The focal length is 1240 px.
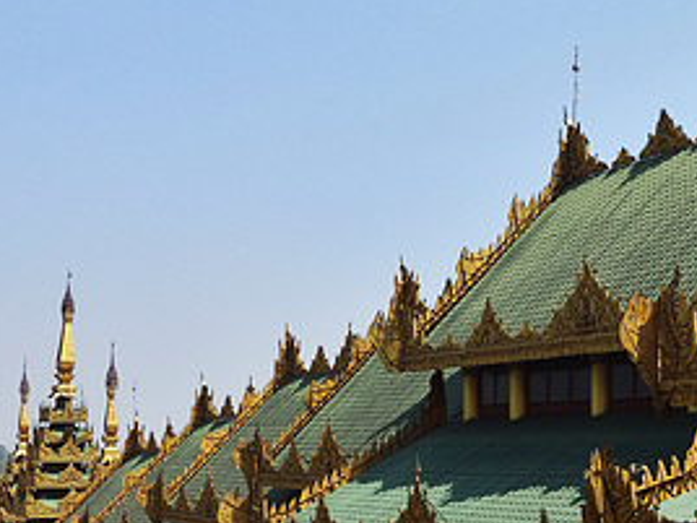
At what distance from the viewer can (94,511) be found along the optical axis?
130 feet

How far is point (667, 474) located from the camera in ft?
41.5

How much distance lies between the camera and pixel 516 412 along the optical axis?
69.2 ft

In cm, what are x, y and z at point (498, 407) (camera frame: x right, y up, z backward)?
(268, -260, -2188)

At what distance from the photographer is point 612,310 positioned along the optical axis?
59.4ft

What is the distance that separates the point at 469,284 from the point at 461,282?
0.18 metres

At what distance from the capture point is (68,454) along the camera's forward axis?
47723mm

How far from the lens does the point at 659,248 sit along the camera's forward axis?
1982 centimetres

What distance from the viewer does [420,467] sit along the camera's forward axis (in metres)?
20.9

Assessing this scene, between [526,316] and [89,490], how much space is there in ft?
92.6

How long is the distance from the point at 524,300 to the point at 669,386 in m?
7.95

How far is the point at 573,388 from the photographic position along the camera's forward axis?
19.9 metres

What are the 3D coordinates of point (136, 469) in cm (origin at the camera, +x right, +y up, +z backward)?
(-699, -690, -4096)

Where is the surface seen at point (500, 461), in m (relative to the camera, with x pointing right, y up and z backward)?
(2.41, -3.17, -19.30)

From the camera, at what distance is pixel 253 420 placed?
111ft

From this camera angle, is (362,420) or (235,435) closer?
(362,420)

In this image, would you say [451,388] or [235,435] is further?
[235,435]

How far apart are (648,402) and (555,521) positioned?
342 centimetres

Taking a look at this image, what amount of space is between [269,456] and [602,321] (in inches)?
392

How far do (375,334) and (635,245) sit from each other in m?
9.73
